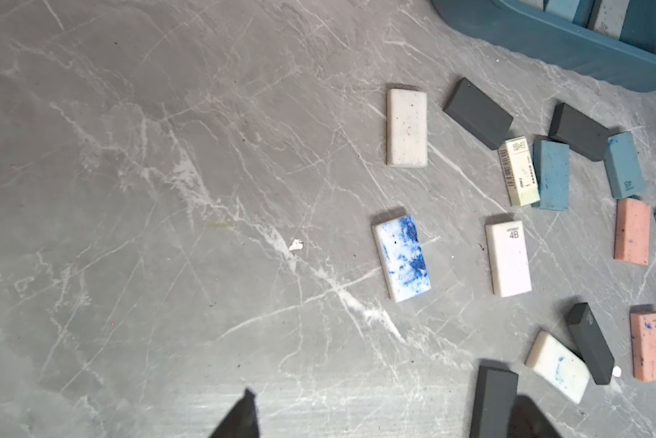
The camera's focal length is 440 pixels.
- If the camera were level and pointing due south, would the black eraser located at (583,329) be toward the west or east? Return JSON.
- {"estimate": "west"}
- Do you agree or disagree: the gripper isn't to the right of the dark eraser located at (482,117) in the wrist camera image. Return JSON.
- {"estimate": "agree"}
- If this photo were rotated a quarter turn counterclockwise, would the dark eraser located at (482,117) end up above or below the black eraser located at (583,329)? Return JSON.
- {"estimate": "below"}
